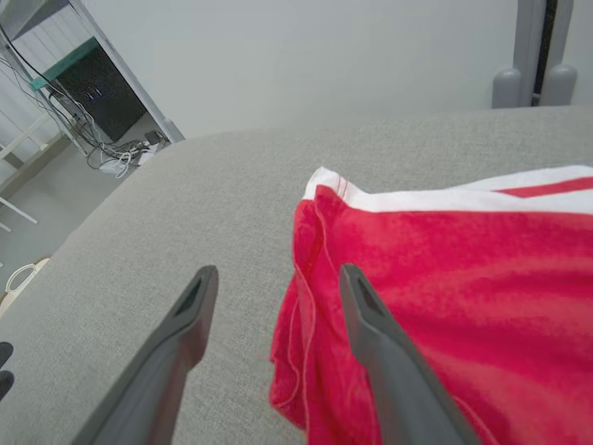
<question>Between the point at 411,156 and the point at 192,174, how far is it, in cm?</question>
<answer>29.8 centimeters.</answer>
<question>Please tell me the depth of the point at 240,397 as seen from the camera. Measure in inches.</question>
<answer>7.8 inches.</answer>
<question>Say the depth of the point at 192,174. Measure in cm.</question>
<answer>44.7 centimeters.</answer>
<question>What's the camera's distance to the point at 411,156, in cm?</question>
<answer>33.4 centimeters.</answer>
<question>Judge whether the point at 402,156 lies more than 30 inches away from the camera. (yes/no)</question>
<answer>No.</answer>
